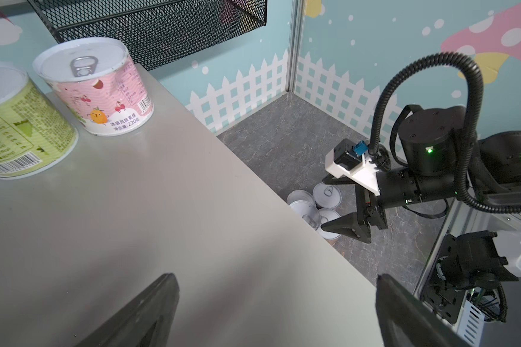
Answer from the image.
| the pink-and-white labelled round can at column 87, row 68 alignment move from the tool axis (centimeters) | 16.7 left, then 8.5 up |
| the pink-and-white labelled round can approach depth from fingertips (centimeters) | 14.1 |
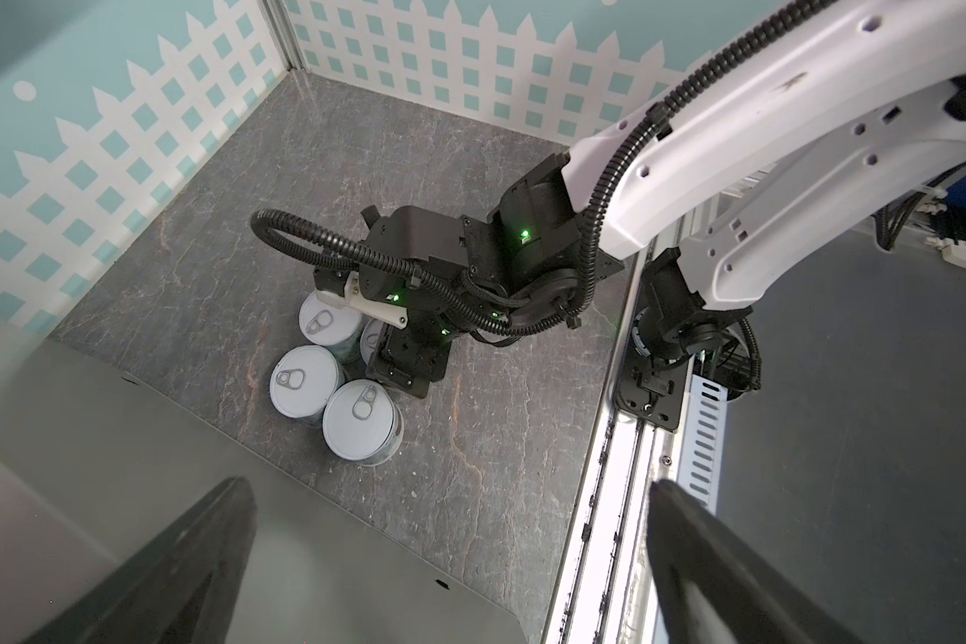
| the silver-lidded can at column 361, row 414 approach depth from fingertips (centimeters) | 24.7 |
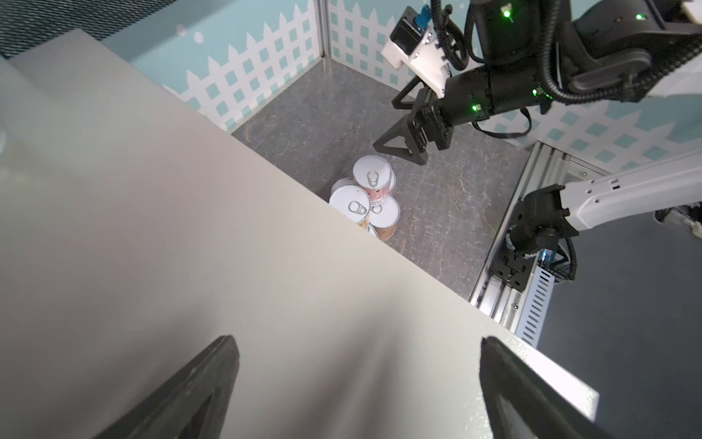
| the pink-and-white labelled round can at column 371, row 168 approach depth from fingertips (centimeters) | 39.7 |
